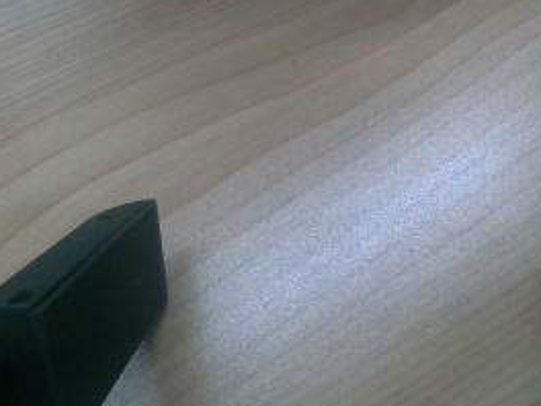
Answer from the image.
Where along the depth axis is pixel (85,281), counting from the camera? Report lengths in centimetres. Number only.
8.2
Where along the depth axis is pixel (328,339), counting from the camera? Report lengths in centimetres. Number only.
13.7
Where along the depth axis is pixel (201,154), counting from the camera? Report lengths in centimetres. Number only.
17.0
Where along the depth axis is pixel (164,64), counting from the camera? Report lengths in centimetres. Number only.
19.1
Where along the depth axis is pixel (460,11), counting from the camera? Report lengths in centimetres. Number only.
18.6
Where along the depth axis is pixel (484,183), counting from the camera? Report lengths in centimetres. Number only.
15.0
